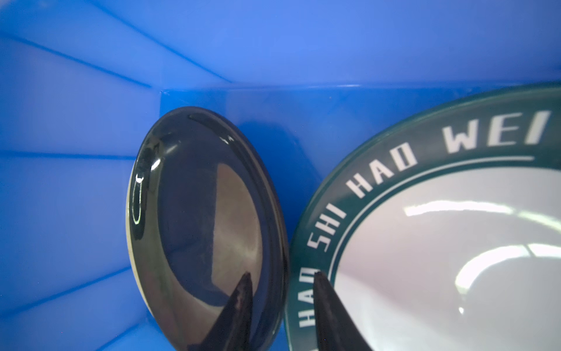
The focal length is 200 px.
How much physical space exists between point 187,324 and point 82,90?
0.557 ft

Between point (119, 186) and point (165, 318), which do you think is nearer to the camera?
point (165, 318)

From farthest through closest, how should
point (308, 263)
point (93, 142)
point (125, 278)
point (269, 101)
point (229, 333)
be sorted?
point (125, 278) → point (93, 142) → point (269, 101) → point (308, 263) → point (229, 333)

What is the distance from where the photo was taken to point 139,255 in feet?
0.50

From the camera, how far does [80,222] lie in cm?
15.0

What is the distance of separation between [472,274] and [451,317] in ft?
0.07

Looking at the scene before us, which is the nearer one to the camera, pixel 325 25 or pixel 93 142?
pixel 325 25

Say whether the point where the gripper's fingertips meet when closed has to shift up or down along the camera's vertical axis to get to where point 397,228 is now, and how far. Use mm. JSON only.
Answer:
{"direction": "up", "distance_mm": 25}

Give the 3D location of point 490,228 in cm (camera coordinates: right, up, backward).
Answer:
(8.2, -2.1, -7.8)

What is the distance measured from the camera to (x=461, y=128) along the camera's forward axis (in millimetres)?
75

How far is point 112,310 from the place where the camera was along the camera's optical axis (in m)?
0.18

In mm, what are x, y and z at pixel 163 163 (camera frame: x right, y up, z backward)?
(-88, 5, -146)

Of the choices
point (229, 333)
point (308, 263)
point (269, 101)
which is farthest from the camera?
point (269, 101)

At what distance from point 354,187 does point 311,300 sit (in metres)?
0.05

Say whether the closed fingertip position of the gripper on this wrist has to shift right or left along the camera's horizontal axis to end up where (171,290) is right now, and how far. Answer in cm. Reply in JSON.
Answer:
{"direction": "left", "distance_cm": 8.0}

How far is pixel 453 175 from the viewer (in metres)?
0.08

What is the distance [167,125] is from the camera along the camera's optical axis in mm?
136

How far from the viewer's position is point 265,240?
106 mm

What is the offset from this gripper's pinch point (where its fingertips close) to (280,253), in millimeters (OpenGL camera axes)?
(0, 12, -4)

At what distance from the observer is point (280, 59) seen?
9.0 centimetres

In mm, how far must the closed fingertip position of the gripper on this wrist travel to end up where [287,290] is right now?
12

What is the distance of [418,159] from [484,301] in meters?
0.06

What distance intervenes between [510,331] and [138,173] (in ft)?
0.72

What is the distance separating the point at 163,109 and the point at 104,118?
0.04 metres

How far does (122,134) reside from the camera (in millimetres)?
164

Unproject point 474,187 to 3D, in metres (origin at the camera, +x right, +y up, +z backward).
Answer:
(0.077, -0.006, -0.079)

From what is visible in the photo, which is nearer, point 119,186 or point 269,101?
point 269,101
